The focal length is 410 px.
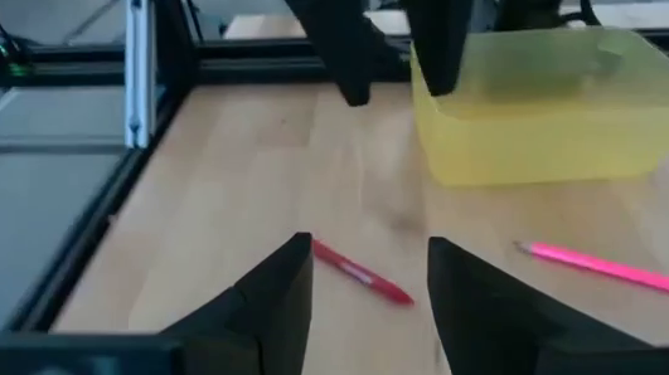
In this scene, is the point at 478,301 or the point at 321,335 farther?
the point at 321,335

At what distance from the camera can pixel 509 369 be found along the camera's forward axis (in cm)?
6.8

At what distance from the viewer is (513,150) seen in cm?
29.6

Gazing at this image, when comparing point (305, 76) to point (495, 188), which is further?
point (305, 76)

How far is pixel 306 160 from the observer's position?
14.38 inches

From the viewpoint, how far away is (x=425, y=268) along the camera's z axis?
27.7 centimetres

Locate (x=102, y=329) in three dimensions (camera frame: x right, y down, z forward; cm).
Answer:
(-14.5, 8.9, 24.9)

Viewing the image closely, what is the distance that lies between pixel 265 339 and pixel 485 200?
291 mm

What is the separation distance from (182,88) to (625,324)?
445 millimetres

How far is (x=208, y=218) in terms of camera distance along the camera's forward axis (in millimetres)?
317

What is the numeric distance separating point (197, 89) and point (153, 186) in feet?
0.537

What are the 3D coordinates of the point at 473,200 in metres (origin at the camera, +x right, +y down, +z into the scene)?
(0.110, 0.011, 0.323)

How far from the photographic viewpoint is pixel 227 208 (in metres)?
0.324

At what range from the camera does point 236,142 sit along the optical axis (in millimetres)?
389

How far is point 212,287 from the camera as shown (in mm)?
270

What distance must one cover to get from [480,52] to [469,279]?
0.342 metres

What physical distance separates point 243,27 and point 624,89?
46.7cm

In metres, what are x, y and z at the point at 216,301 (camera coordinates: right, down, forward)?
(-0.021, 0.020, 0.070)

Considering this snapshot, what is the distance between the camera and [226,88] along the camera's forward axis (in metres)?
0.464

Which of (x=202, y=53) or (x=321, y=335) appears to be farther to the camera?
(x=202, y=53)

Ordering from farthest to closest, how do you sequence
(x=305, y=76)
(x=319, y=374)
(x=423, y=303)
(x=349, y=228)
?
(x=305, y=76) → (x=349, y=228) → (x=423, y=303) → (x=319, y=374)

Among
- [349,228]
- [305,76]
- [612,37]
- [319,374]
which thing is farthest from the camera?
[305,76]

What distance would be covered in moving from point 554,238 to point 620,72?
163 mm
